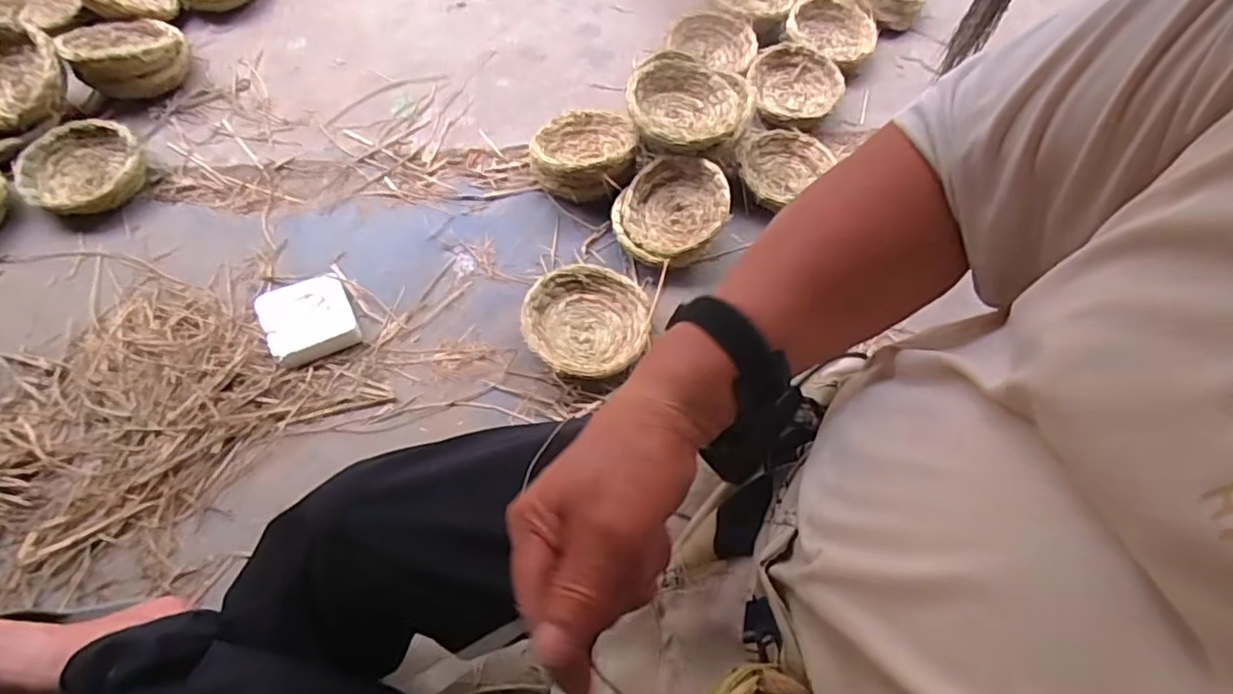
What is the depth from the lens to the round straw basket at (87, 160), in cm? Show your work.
Edges: (13, 167), (146, 166)
Physical size across the view ~ 22.5 cm
Size in the image = sqrt((146 - 13)**2 + (167 - 166)**2) = 133 px
Focal length ~ 630 px
Depth = focal length * physical size / size in the image = 630 * 22.5 / 133 = 106.6 cm
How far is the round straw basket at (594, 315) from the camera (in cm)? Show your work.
Edges: (520, 321), (650, 321)
Physical size across the view ~ 19.8 cm
Size in the image = 650 - 520 = 130 px
Depth = focal length * physical size / size in the image = 630 * 19.8 / 130 = 96.0 cm
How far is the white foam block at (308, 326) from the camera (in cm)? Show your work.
Edges: (264, 335), (351, 304)
Physical size across the view ~ 14.1 cm
Size in the image = sqrt((351 - 264)**2 + (335 - 304)**2) = 92 px
Depth = focal length * physical size / size in the image = 630 * 14.1 / 92 = 96.6 cm
